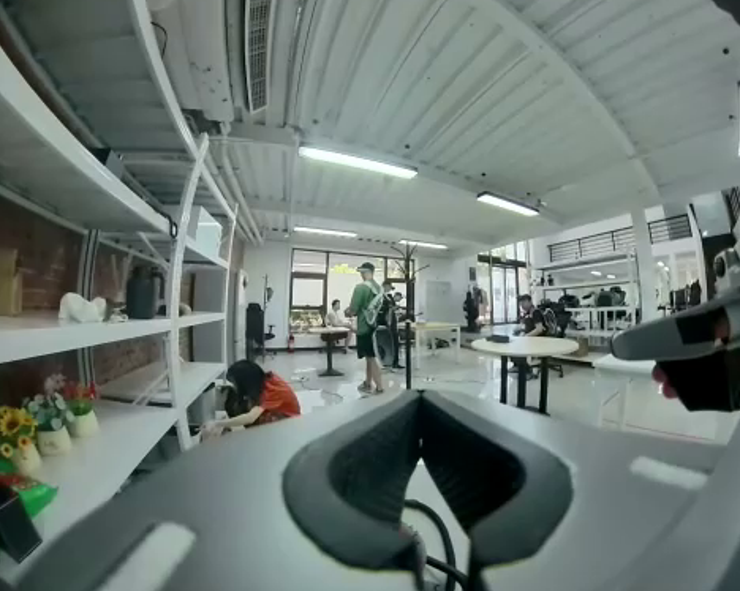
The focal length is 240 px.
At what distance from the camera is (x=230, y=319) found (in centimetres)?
261.0

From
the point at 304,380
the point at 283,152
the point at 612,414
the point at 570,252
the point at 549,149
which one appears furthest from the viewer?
the point at 570,252

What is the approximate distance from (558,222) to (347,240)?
4.29 metres

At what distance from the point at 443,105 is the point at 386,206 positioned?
7.444 feet

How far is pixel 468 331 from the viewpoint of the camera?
4411mm

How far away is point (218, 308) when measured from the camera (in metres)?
2.56

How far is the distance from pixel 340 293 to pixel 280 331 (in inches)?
59.18

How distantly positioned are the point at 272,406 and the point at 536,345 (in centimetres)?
207.2

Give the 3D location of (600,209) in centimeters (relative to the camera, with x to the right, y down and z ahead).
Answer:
(385.9, -147.8, 278.0)

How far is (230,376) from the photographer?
1.49 m

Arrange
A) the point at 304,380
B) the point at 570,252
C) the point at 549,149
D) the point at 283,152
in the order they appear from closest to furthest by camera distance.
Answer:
the point at 549,149, the point at 283,152, the point at 304,380, the point at 570,252

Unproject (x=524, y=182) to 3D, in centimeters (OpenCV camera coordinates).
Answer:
(206.4, -157.3, 264.5)

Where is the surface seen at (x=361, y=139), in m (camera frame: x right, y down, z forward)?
(-0.146, -1.626, 2.268)

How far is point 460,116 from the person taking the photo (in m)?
1.75

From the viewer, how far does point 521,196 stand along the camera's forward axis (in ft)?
10.02

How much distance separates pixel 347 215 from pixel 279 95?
2508 millimetres

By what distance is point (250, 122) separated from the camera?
2016 millimetres

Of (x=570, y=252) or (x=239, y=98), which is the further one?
(x=570, y=252)

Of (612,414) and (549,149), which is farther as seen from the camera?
(549,149)

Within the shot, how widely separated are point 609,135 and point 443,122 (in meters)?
1.78

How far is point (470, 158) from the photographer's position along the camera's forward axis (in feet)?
7.80

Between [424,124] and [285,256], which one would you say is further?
[285,256]

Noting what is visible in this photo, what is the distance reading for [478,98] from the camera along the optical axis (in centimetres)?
149.2
